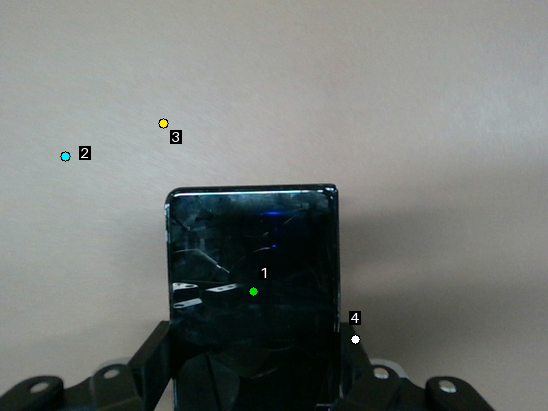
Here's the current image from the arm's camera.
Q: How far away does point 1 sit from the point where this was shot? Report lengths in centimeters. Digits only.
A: 13.0
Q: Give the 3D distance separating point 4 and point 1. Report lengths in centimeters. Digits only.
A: 4.7
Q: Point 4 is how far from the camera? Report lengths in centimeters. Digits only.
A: 13.5
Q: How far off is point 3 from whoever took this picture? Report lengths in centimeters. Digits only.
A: 18.4
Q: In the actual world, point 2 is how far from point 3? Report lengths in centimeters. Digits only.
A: 5.6
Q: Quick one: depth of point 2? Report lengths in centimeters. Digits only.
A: 18.0
